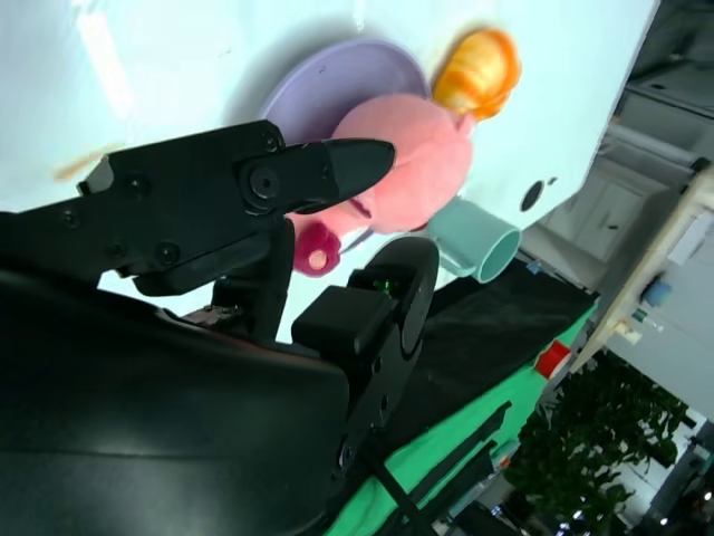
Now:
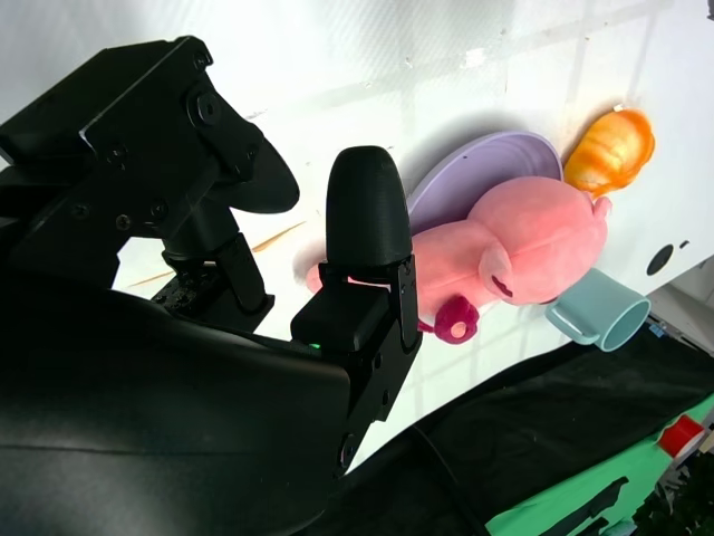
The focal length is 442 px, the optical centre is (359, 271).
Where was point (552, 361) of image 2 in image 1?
[442, 302]
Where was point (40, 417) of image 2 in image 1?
on the gripper
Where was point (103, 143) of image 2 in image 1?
on the gripper
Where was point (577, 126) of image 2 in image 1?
[444, 45]
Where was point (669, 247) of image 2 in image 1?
[539, 183]
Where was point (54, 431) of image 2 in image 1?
on the gripper
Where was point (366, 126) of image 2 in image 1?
[192, 20]
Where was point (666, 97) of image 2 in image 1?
[530, 23]
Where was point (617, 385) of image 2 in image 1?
[500, 320]
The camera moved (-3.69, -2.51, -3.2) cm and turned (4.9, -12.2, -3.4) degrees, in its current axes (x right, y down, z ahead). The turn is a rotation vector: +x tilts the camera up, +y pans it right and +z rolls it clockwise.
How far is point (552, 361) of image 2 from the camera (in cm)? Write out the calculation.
In image 1: (442, 302)
Lens distortion: small
Without the rotation = (442, 302) rotated by (-4.9, 12.2, 3.4) degrees = (543, 352)
Parallax in x = 543 - 552 = -9 px, too small to triangulate
Depth by eye: about 99.6 cm
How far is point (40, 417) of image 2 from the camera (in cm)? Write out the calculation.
In image 1: it moves with the camera, so can't triangulate
Depth by eye: about 4.8 cm
